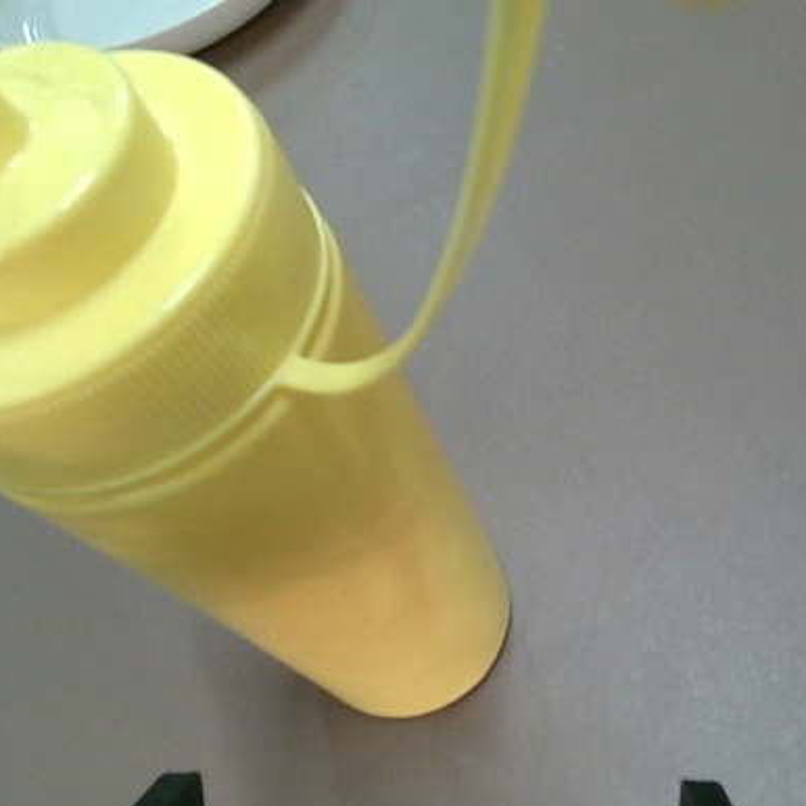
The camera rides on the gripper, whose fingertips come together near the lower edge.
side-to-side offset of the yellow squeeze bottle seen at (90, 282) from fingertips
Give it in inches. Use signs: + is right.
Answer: -1.4
